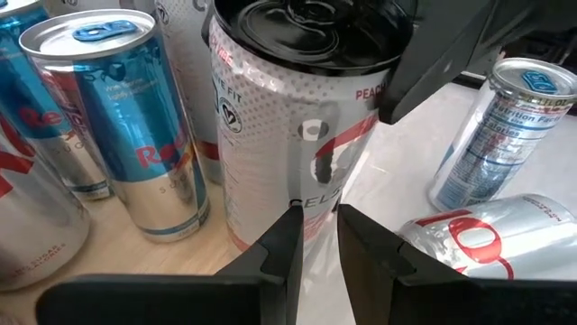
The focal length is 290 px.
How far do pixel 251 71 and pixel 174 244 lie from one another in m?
0.16

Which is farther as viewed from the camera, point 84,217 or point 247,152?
point 84,217

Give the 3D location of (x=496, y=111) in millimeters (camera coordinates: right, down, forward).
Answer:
(145, -38, 204)

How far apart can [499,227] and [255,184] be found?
17.5cm

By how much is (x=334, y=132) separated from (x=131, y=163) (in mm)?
111

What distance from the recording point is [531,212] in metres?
0.20

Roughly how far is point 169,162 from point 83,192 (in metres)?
0.11

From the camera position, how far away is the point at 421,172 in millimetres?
320

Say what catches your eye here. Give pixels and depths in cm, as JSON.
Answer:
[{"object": "shelf", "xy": [109, 262], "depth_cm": 19.3}]

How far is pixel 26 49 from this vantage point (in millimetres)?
111

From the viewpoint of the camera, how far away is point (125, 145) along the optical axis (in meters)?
0.14

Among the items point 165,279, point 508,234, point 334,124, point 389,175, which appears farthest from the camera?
point 389,175

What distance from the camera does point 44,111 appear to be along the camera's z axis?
171 millimetres

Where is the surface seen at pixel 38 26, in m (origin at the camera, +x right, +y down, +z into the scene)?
(-0.110, -0.060, 0.126)

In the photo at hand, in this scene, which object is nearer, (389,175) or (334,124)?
(334,124)

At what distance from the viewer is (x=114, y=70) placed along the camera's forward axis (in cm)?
11.8

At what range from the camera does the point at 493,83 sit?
201mm

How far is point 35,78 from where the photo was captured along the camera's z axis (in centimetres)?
16.0
